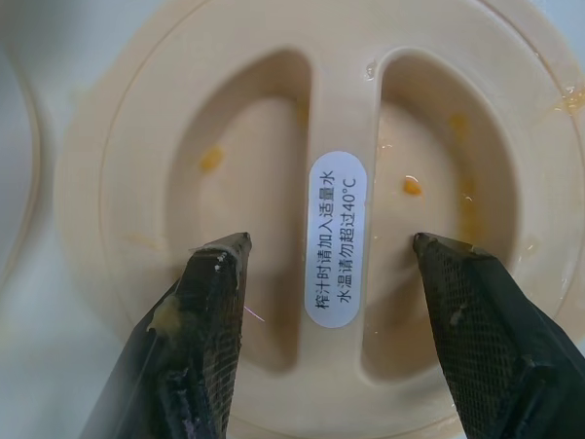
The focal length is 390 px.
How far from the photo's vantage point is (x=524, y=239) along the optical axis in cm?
8.4

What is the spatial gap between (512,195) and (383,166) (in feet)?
0.10

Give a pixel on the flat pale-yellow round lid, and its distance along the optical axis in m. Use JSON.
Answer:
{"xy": [278, 108], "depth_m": 0.098}

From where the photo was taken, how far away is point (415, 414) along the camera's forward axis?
8.9 cm

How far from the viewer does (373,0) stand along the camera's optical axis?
0.267 ft

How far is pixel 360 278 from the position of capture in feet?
0.28

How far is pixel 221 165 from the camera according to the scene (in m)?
0.10

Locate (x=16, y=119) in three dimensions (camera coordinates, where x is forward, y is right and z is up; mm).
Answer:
(108, -79, 29)

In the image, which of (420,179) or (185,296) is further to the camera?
(420,179)

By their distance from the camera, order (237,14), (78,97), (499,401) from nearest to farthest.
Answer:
(499,401), (237,14), (78,97)

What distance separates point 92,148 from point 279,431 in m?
0.08

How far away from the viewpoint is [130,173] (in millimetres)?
90

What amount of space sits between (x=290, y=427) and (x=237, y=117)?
0.08 m

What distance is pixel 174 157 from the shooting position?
90mm

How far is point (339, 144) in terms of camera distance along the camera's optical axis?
82 mm

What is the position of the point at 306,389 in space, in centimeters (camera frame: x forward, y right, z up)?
(9.1, 0.3, -4.1)

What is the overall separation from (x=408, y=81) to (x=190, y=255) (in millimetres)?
68

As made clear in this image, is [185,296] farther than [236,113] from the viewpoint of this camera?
No
